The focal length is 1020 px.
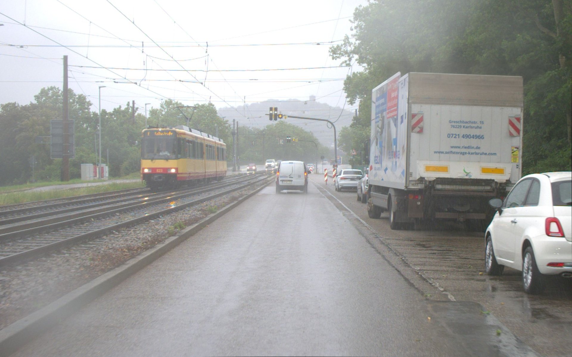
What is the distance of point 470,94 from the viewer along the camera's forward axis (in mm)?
22246

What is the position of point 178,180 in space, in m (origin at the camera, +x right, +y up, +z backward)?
(-6.16, -0.31, -59.49)

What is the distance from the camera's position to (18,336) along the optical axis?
26.5ft

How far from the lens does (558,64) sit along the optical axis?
1340 inches

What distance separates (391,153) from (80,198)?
2046cm

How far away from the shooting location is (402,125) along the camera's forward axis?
24.4 metres

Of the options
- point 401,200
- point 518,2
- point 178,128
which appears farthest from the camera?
point 178,128

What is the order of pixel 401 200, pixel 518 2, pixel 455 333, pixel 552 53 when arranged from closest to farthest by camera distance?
pixel 455 333, pixel 401 200, pixel 552 53, pixel 518 2

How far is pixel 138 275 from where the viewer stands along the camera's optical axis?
1366 cm

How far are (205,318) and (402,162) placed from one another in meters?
14.5

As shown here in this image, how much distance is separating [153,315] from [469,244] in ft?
42.5

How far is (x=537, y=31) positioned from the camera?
38.4 meters

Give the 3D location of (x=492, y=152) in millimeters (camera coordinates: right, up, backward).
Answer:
(4530, 485, -22223)

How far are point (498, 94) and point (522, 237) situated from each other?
9.62 m

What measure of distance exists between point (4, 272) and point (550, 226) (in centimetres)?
705

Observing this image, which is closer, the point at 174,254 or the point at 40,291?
the point at 40,291

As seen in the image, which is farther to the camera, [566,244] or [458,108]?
[458,108]

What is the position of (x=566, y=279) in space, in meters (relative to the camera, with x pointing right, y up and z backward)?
(3.34, -1.23, -12.08)

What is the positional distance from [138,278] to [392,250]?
6.68 metres

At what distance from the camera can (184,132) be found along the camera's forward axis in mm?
57840

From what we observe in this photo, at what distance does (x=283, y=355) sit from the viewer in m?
8.20

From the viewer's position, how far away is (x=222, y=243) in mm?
19631

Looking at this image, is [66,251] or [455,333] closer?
[66,251]
